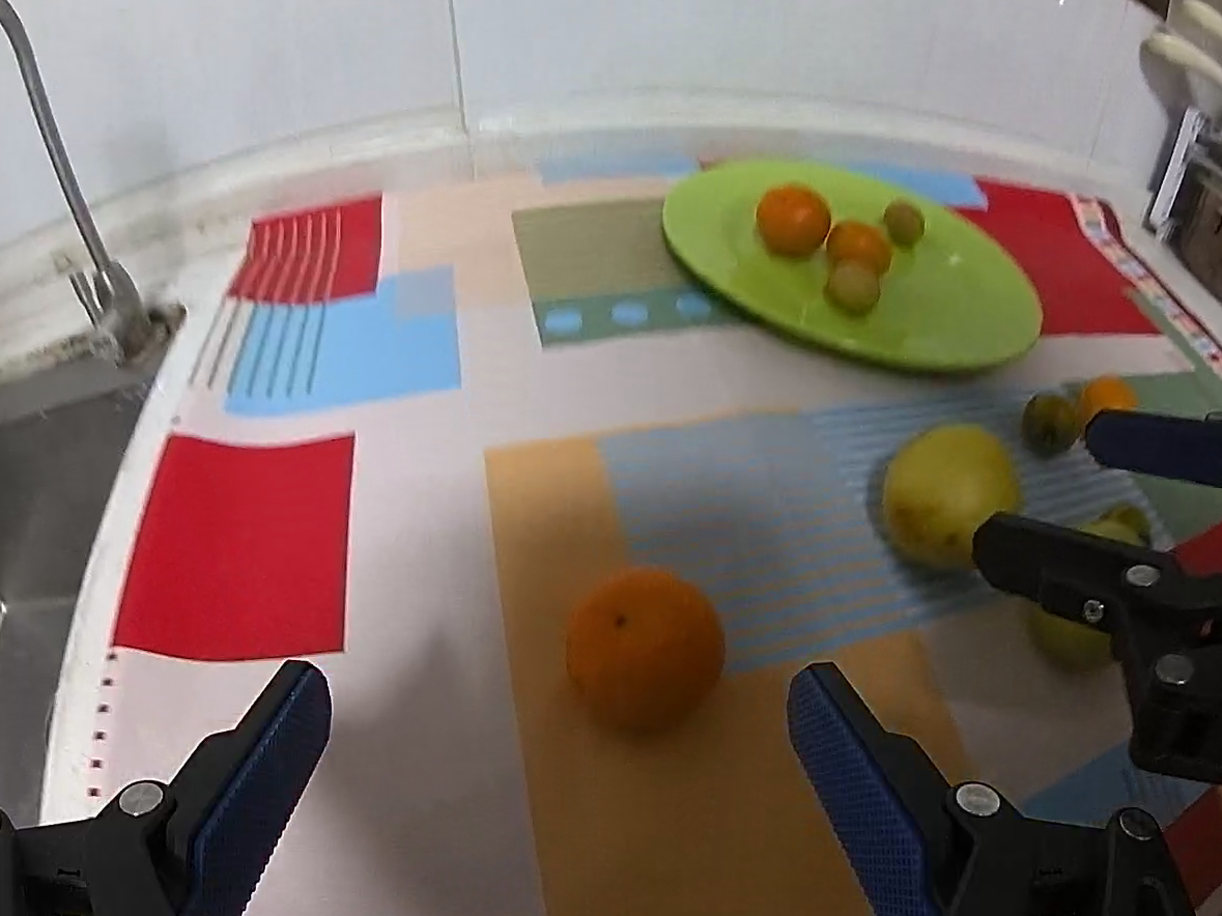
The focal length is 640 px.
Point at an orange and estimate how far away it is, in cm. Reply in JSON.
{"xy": [644, 640], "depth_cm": 14.7}
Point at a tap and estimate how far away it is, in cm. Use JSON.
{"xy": [108, 294], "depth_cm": 28.8}
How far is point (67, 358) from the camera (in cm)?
32.3
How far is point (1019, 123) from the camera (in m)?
0.37
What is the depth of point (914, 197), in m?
0.34
